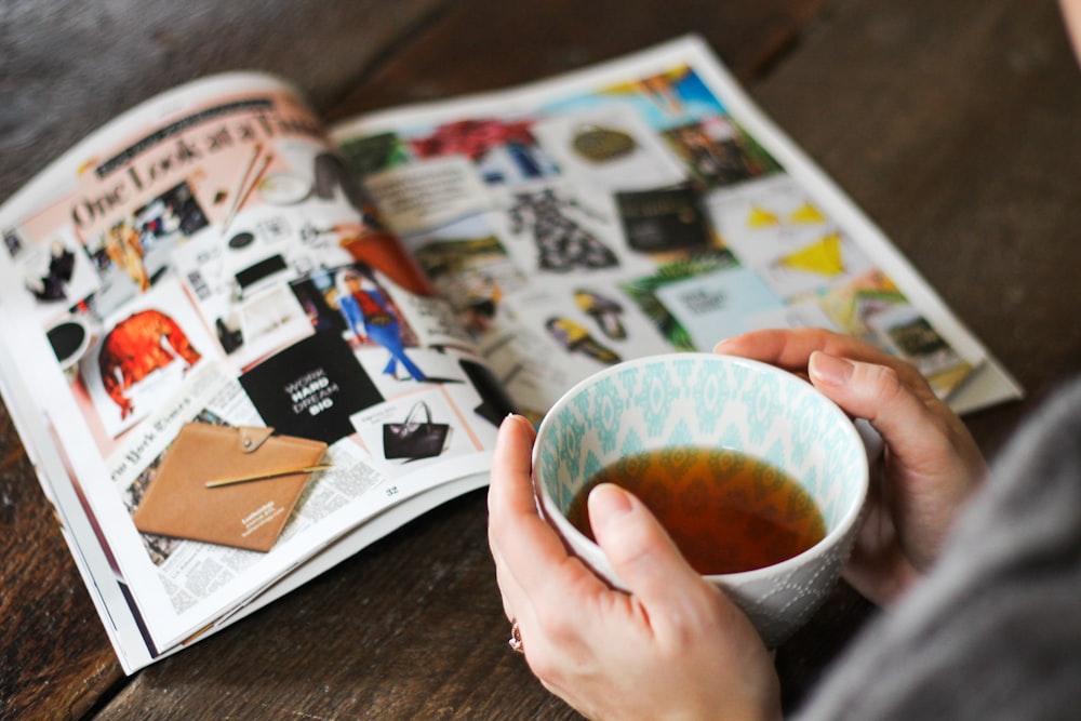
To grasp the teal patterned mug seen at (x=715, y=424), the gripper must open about 11.3 cm.
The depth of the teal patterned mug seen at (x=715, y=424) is 53.0 cm.
